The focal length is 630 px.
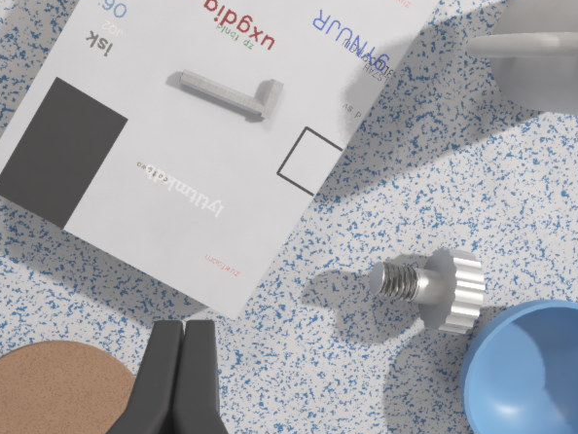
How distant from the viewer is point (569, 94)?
11.81 inches

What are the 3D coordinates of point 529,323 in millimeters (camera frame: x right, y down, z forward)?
(151, 67, 400)

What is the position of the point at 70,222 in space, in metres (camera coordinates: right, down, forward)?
(-0.107, 0.003, 0.309)

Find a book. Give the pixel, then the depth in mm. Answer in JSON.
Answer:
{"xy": [187, 146], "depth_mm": 309}

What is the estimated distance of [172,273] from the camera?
0.323 m

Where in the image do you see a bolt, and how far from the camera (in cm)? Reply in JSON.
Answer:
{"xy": [436, 288], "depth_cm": 35.2}

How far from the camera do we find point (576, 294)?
406mm

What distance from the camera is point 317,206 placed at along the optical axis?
0.364 metres

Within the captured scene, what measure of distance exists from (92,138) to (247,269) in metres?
0.100

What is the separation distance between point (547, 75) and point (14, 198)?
264 millimetres

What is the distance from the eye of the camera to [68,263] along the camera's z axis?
349 mm

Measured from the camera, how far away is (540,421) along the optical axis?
0.407 meters

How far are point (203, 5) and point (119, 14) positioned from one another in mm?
39

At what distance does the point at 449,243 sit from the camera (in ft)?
1.257

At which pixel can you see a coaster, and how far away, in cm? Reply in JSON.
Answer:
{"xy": [44, 406], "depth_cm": 36.1}

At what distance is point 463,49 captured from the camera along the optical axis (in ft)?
1.170

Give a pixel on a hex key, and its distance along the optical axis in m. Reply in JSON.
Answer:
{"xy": [235, 95], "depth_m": 0.302}

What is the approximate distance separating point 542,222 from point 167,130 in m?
0.234

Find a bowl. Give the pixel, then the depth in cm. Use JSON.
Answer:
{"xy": [542, 379], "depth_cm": 41.2}
